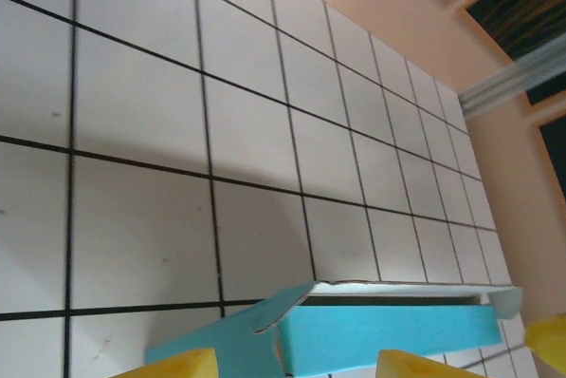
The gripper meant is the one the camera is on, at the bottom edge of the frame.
The gap from the gripper tips to the paper box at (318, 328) is around 6.0 cm.
